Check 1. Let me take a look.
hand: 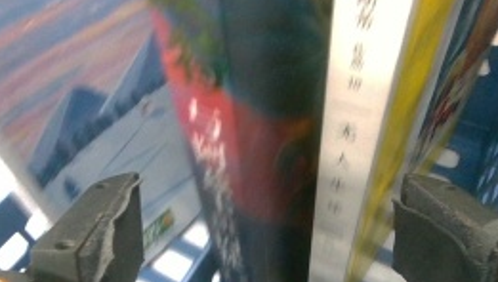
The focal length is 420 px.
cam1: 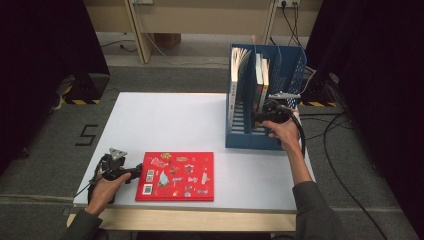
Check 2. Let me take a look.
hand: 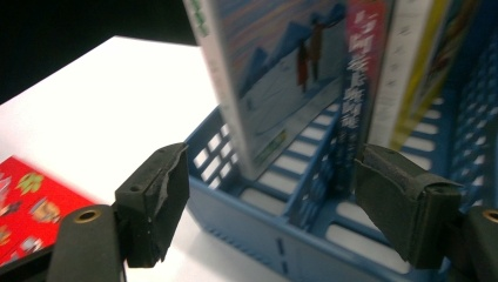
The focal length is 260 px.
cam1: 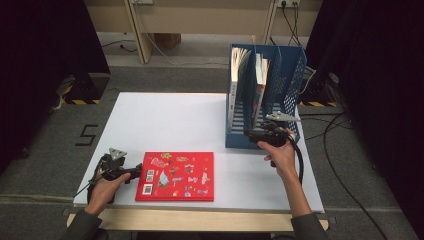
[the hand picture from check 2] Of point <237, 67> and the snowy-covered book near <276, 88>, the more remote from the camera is the snowy-covered book near <276, 88>.
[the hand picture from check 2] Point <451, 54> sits 23.0 cm from the camera.
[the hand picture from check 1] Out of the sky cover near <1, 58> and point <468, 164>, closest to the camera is the sky cover near <1, 58>.
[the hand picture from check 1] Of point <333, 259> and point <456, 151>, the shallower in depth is point <333, 259>.
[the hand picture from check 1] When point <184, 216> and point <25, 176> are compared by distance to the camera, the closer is point <25, 176>.
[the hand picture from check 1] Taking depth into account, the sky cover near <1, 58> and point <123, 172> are 7.3 cm apart.
